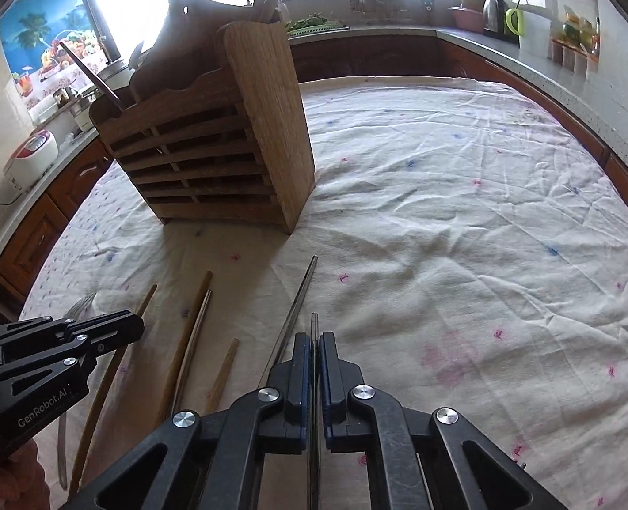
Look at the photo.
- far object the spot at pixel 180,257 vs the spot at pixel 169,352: the spot at pixel 180,257
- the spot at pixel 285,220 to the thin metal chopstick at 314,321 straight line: 7.2 centimeters
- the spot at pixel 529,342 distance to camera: 10.5 centimeters
